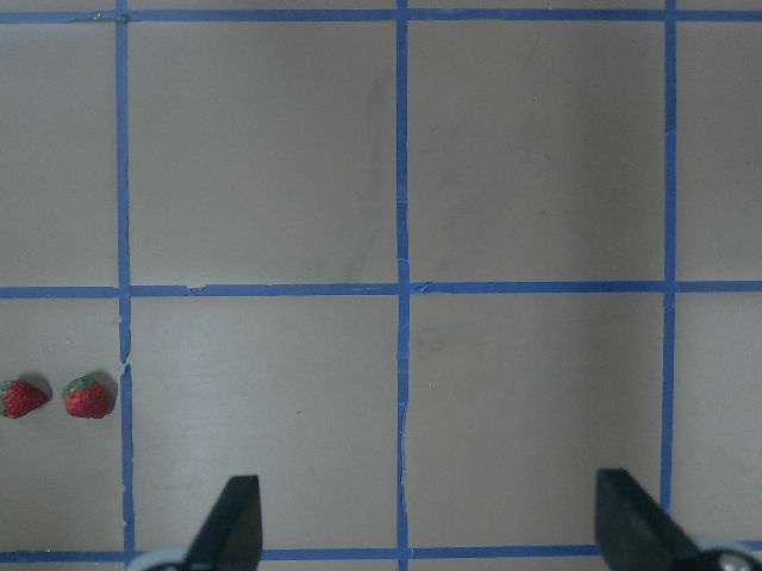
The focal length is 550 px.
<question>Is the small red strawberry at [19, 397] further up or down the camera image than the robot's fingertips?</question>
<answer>up</answer>
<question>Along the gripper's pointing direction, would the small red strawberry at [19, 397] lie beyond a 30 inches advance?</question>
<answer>no</answer>
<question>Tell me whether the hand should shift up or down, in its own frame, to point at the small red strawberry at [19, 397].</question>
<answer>down</answer>
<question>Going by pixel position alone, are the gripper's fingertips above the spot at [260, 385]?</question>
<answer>no</answer>
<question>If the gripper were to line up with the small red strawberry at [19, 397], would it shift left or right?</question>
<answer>left</answer>
